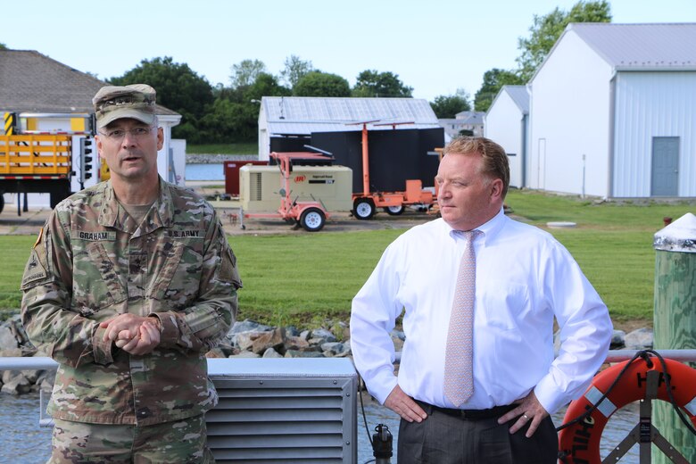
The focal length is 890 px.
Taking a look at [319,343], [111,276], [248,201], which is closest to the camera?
[111,276]

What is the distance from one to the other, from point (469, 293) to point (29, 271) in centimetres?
147

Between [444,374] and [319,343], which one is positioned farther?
[319,343]

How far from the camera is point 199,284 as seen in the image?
303 cm

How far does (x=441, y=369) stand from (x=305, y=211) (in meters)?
18.4

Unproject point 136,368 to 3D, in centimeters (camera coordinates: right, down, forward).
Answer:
(-68, 44, 288)

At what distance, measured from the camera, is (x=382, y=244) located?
17.8 m

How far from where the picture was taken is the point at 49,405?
2945mm

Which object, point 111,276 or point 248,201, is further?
point 248,201

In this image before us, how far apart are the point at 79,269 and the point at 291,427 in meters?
1.02

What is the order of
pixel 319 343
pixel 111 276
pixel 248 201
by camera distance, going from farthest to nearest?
pixel 248 201
pixel 319 343
pixel 111 276

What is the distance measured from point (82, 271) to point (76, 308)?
0.13 metres

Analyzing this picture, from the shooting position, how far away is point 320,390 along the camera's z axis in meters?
3.37

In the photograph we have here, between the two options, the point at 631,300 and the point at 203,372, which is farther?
the point at 631,300

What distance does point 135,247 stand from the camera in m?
2.96

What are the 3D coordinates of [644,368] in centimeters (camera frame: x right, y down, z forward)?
(125, 58, 374)

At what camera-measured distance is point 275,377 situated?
3.34 metres

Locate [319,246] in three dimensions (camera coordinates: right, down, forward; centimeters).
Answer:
(-57, 29, 1756)

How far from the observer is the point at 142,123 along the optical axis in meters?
3.01

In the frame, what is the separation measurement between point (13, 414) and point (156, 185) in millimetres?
6147

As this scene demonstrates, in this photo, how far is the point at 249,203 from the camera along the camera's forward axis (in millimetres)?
22422

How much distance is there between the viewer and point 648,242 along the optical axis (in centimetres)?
1789

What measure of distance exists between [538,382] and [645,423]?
1110mm
